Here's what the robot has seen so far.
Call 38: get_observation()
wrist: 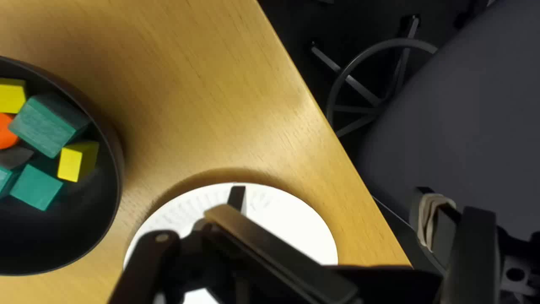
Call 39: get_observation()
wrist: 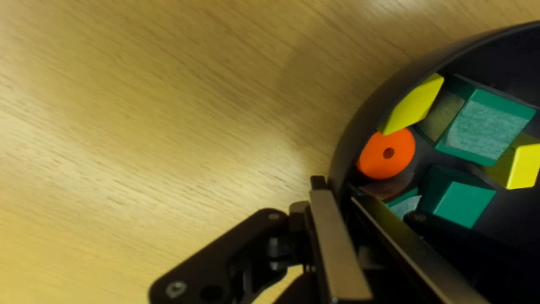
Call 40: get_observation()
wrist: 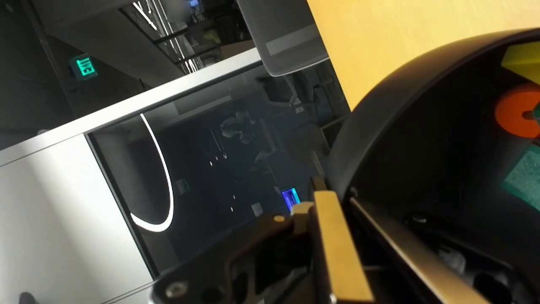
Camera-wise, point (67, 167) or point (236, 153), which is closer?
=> Point (67, 167)
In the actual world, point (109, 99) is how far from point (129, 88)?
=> 12.0 inches
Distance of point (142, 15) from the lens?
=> 157.6 inches
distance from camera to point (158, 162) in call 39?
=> 7.7 inches
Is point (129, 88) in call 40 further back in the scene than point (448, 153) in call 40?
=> Yep
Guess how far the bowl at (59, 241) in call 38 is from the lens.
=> 11.0 inches
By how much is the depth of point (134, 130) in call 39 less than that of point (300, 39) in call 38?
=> 34.8 inches
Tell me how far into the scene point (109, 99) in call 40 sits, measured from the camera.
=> 166.9 inches
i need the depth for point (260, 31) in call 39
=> 6.4 inches
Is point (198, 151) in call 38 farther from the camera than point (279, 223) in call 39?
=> Yep
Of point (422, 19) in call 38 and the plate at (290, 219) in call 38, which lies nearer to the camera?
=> The plate at (290, 219) in call 38
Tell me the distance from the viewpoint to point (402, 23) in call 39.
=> 6.5 inches
